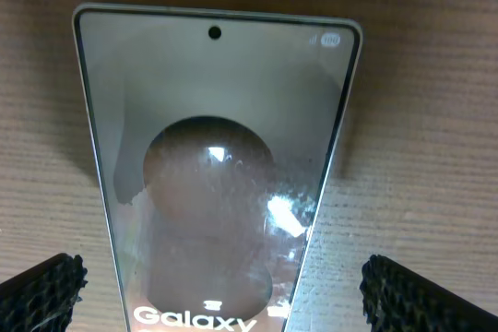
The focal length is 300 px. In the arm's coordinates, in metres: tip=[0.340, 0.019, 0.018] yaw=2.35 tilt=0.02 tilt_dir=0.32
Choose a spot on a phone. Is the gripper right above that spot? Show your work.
Phone: pixel (217, 86)
Spot straight below the gripper: (221, 233)
Error right in the image ~ -0.002 m
Error up in the image ~ 0.055 m
Image right, in the arm's axes = (cos(yaw), sin(yaw)) = (cos(2.35), sin(2.35)) = (-0.703, 0.711)
Image up, in the arm's axes = (-sin(yaw), cos(yaw)) = (-0.711, -0.703)
Move = error right * image right + error up * image up = -0.002 * (-0.703, 0.711) + 0.055 * (-0.711, -0.703) = (-0.038, -0.040) m
Target = tip + move = (0.340, 0.019) + (-0.038, -0.040) = (0.302, -0.021) m
Distance to move = sqrt((-0.038)**2 + (-0.040)**2) = 0.055 m
Lined up (within 0.02 m)? 0.055 >= 0.02, so no
